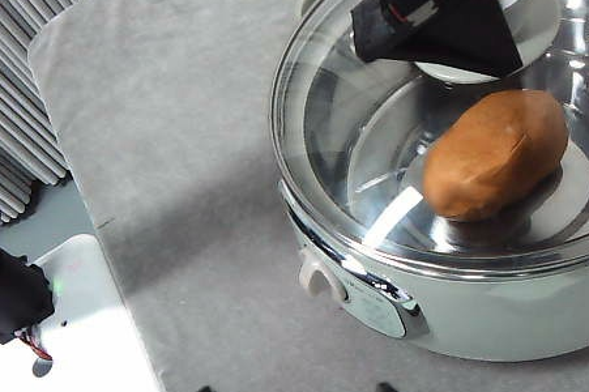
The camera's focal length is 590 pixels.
Question: Is the potato located at column 504, row 147 too wide for the jaws at an opening of 10 centimeters? (Y/N)
Answer: N

Question: Does the potato located at column 504, row 147 need to be pushed right or left to be horizontally centred in the photo?
Answer: left

